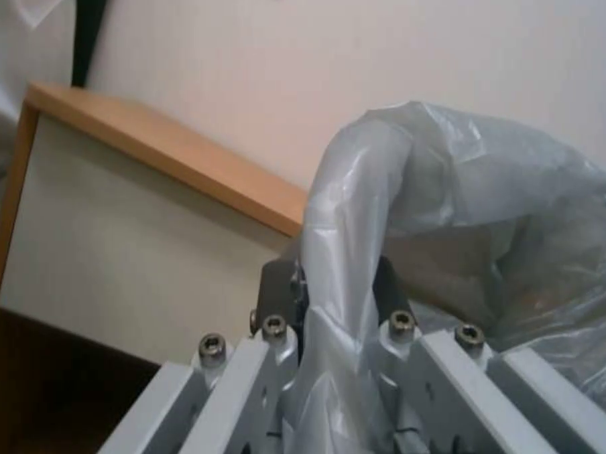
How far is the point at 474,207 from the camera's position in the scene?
0.441 feet

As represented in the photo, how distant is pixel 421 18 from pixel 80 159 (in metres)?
0.59

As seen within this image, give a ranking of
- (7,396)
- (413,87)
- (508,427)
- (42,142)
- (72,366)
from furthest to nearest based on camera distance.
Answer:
(413,87) → (72,366) → (7,396) → (42,142) → (508,427)

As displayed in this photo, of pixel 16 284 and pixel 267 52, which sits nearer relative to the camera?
pixel 16 284

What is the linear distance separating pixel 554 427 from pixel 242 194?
11.06 inches

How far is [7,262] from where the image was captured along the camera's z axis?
29.6 cm

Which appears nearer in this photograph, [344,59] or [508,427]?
[508,427]

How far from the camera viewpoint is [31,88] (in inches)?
10.82

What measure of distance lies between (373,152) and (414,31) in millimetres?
592

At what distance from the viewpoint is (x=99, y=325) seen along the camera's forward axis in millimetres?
324

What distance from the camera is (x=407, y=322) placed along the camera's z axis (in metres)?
0.10

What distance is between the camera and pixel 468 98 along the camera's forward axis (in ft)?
2.18

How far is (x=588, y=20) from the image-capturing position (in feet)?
2.13

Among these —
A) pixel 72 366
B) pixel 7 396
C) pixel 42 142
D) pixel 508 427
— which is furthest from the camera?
pixel 72 366

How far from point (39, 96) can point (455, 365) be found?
35.2 cm

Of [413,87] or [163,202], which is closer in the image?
[163,202]

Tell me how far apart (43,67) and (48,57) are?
0.01 meters

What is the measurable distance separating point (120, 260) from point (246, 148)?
0.35m

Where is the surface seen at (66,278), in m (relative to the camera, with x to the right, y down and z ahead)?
(-0.233, 0.038, 0.310)

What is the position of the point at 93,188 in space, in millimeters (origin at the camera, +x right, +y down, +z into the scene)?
(-198, -27, 300)

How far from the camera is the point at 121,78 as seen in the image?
56.9 cm

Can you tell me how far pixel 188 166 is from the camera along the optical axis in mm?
311

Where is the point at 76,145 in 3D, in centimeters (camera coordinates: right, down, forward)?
(-20.9, -5.6, 29.1)
